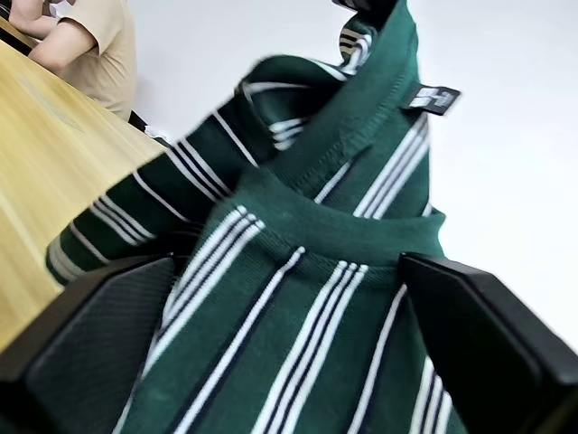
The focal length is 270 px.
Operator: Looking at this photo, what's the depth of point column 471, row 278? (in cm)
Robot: The range from the camera to point column 471, row 278 is 6.7 cm.
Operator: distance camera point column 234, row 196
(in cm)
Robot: The distance between the lens and point column 234, row 196 is 9.2 cm.
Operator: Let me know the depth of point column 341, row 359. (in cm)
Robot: The camera is separated from point column 341, row 359 by 9.1 cm.
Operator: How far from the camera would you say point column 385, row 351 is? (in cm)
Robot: Relative to the camera, point column 385, row 351 sits at a depth of 9.4 cm.
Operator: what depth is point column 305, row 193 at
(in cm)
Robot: The camera is separated from point column 305, row 193 by 9.7 cm.
